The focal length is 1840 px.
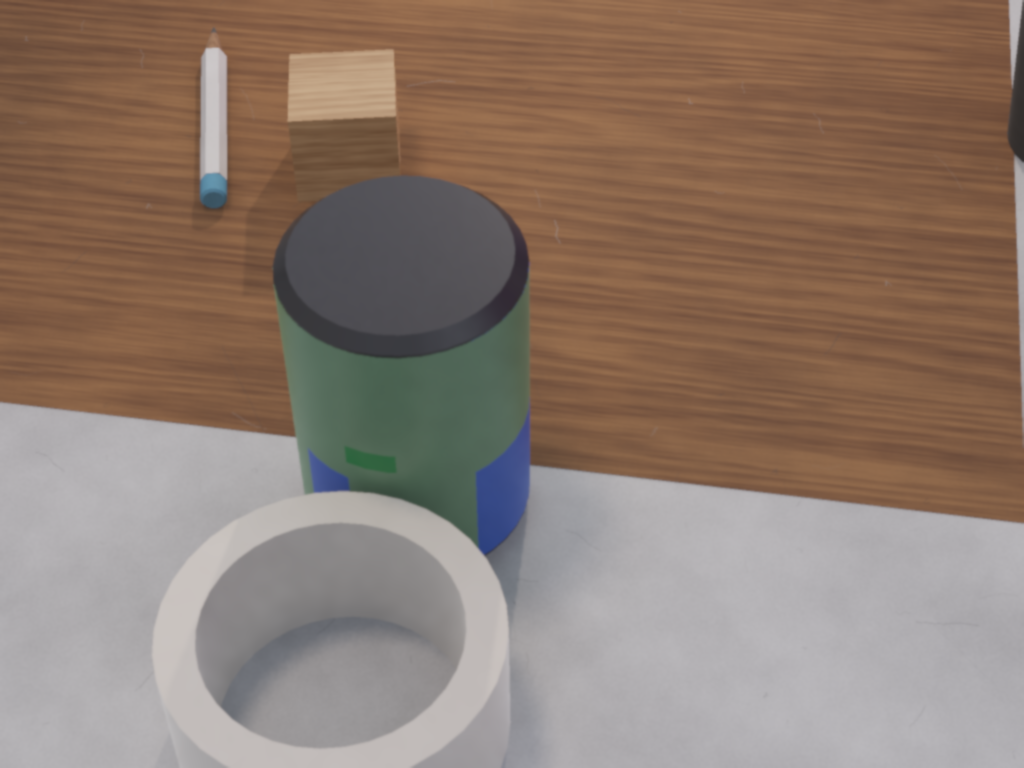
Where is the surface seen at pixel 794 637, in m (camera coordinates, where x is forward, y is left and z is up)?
(0.570, -0.087, -0.079)

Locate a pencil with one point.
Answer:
[213, 125]

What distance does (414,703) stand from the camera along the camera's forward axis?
1.822 ft

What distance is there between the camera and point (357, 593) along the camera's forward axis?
0.567m

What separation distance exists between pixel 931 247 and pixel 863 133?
2.66 inches

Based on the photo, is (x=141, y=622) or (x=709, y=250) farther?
(x=709, y=250)

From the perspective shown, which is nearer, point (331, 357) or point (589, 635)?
point (331, 357)

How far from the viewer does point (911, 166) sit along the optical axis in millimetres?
716

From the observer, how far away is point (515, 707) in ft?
1.818

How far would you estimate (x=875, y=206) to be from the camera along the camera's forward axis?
2.300 feet

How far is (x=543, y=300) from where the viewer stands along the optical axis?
66.9cm

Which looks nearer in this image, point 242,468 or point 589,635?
point 589,635

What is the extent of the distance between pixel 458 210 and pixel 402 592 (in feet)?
0.385

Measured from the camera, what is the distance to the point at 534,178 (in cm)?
71.4

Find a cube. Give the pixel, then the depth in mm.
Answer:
(342, 120), 678 mm

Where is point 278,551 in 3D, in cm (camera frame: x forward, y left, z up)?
(54.4, 6.9, -4.9)

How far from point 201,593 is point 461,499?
0.085m

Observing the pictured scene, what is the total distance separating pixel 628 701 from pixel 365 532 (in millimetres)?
95

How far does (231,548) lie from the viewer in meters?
0.535
